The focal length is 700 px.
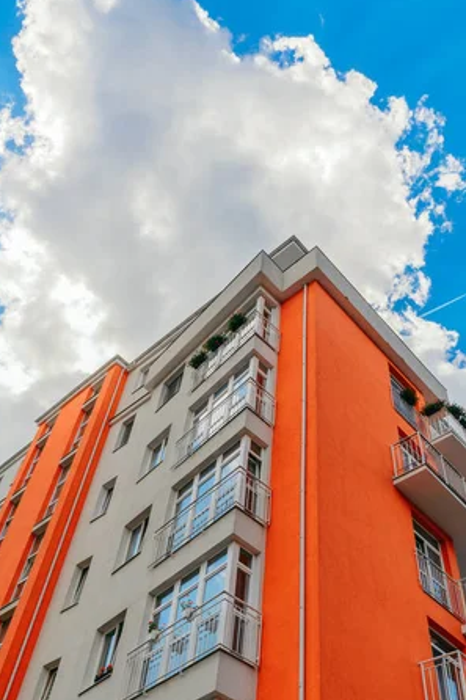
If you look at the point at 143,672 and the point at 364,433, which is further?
the point at 364,433

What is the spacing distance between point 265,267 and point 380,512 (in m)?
8.22

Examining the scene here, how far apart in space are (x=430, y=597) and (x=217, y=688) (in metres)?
5.76

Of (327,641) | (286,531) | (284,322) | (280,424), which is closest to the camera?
(327,641)

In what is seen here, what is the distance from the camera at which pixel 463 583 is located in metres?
16.0

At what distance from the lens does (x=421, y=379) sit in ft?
70.7

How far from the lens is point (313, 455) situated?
13.6 metres

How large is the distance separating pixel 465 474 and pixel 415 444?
280 centimetres

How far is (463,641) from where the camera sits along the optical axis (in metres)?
14.3

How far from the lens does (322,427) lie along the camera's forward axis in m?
14.4

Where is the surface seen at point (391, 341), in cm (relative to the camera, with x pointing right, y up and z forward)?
(476, 25, 2079)

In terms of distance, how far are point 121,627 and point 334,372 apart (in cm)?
750

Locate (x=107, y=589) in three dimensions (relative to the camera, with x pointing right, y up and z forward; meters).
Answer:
(-2.93, -5.59, 16.13)

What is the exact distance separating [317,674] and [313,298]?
10.5m

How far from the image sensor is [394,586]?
43.5 feet

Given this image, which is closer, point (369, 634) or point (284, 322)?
point (369, 634)

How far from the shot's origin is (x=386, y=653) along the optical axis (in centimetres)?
1178

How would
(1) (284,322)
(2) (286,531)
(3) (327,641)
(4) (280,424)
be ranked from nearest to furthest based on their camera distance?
(3) (327,641), (2) (286,531), (4) (280,424), (1) (284,322)

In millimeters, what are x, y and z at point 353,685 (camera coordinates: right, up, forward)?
(1891, -5254, 10586)

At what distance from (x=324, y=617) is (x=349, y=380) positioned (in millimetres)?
7225

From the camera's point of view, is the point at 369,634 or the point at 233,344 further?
the point at 233,344

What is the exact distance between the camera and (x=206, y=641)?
37.8 ft

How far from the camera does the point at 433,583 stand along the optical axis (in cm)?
1486
